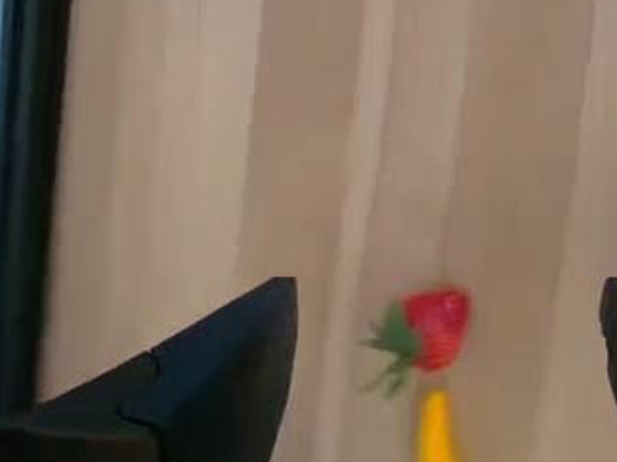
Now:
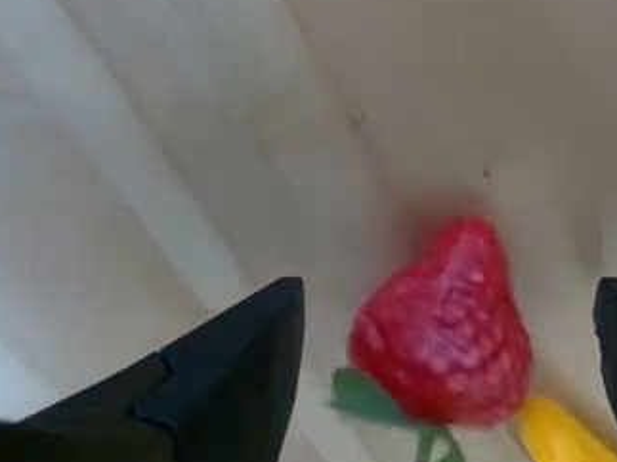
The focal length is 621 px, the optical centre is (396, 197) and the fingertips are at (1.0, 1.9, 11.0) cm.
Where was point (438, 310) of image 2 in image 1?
[440, 315]
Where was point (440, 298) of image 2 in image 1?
[444, 310]
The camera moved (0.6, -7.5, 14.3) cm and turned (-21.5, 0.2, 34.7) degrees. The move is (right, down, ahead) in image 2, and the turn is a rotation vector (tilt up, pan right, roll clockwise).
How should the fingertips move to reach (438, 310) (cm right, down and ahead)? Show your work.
Match in image 1: (440, 315)
Lens distortion: small
With the camera's turn undone = (440, 315) rotated by (21.5, -0.2, -34.7) degrees = (428, 47)
Shift in y = 47 - 310 = -263 px
Pixels from centre = 47 - 197 = -150 px
Depth = (focal length * move down - pixels from centre * move ahead) / shift = (621 * (-7.5) - (-150) * 14.3) / (-263) = (-4657.5 - (-2145)) / (-263) = -2512.5 / (-263) = 9.6 cm
Right of the camera = (x - centre x) * depth / focal length = (438 - 396) * 9.6 / 621 = 0.6 cm
Down from the camera = (y - centre y) * depth / focal length = (310 - 197) * 9.6 / 621 = 1.7 cm
Offset = (right, down, depth) - fingertips = (0.6, 1.7, 9.6) - (1.0, 1.9, 11.0) = (-0.4, -0.2, -1.4) cm
Between the fingers? yes
